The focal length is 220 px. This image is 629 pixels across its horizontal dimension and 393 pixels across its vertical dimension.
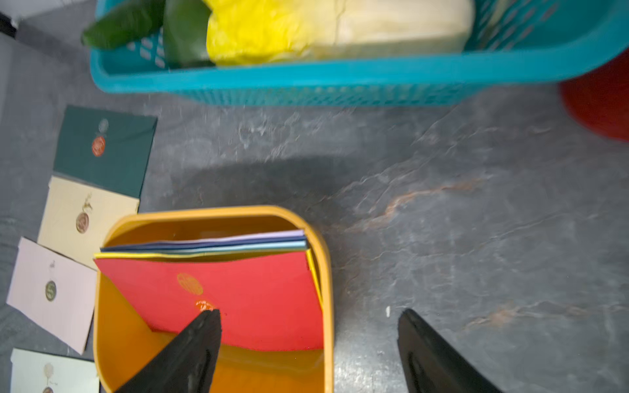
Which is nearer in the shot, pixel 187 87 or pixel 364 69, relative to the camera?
pixel 364 69

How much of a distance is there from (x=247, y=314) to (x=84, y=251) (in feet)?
1.061

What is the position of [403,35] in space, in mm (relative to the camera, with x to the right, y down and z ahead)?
(62, -98, 144)

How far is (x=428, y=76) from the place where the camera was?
10.8cm

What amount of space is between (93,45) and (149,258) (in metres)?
0.170

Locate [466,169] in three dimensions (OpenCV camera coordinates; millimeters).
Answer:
(136, -21, 190)

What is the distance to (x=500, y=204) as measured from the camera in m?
0.181

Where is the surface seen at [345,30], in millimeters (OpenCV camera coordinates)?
(25, -106, 151)

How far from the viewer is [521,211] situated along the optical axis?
17.6cm

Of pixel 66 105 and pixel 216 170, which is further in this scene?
pixel 66 105

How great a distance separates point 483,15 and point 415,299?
21.1 centimetres

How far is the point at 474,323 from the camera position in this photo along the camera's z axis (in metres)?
0.180

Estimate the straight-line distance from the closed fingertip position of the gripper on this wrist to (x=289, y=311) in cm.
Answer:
10.0

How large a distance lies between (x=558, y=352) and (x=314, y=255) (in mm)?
193

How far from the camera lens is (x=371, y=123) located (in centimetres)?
21.9

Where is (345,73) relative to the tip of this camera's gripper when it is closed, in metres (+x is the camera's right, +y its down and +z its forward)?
(0.019, -0.113, 0.026)

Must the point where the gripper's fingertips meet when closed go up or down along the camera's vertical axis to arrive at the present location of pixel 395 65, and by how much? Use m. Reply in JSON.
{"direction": "up", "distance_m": 0.113}

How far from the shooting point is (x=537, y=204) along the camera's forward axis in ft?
0.569

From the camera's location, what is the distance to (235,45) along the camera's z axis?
166 millimetres

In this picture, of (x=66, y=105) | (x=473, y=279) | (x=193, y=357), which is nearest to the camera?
(x=193, y=357)

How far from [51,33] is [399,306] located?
2.403 ft

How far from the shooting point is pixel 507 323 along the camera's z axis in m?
0.173

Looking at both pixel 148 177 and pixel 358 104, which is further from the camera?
pixel 148 177

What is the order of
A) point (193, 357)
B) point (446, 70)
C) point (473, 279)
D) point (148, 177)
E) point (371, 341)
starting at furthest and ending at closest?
point (148, 177), point (371, 341), point (473, 279), point (446, 70), point (193, 357)

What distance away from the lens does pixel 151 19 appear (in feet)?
0.660

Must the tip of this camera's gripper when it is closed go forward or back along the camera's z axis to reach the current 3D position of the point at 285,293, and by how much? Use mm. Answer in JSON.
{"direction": "forward", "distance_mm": 79}

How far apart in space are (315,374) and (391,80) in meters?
0.236
